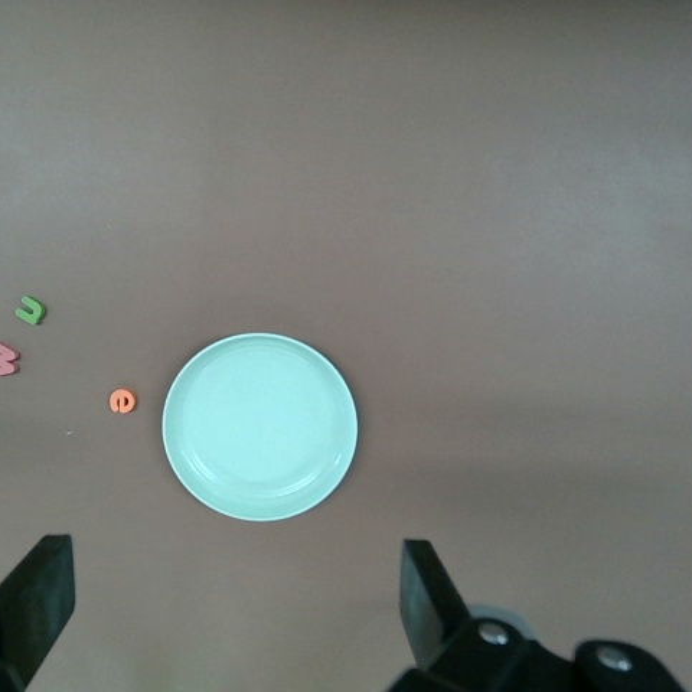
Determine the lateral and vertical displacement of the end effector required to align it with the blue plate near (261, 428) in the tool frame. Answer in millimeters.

3 left, then 74 down

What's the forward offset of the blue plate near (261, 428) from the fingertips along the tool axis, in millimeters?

419

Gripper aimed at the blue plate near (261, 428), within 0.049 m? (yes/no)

no

